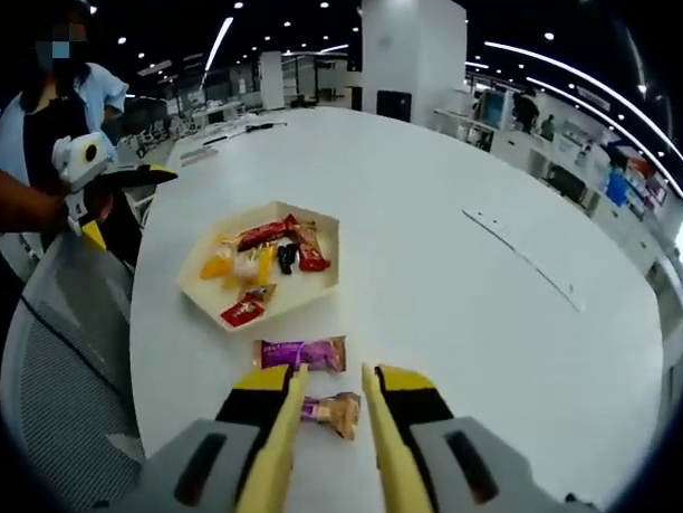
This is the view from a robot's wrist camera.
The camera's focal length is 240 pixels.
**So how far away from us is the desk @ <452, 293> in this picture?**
Approximately 26 centimetres.

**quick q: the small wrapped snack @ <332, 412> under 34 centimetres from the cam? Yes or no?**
Yes.

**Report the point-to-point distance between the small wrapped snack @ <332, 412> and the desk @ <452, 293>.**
Approximately 19 centimetres.

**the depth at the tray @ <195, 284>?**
Approximately 25 centimetres.

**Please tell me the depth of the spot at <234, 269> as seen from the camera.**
Approximately 25 centimetres.

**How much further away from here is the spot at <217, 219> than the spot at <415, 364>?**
Approximately 18 centimetres.

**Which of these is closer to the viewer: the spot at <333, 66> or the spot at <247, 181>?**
The spot at <247, 181>.

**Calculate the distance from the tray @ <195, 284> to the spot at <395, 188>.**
Approximately 40 centimetres.

